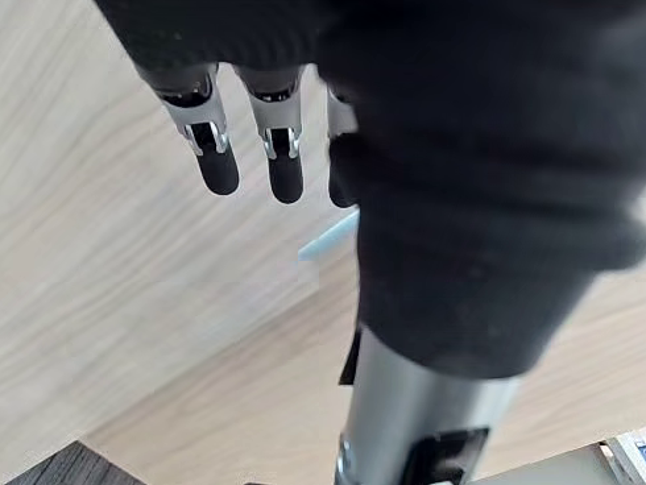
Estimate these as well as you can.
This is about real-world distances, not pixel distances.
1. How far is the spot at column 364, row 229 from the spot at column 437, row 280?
1.8 centimeters
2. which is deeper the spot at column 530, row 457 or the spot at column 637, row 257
The spot at column 530, row 457
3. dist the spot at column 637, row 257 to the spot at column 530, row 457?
60.4 centimeters
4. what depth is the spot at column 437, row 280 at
8.0 centimeters
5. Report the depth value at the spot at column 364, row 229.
8.4 centimeters
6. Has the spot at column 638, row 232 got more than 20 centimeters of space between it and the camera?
No
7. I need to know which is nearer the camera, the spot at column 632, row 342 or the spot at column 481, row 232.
The spot at column 481, row 232
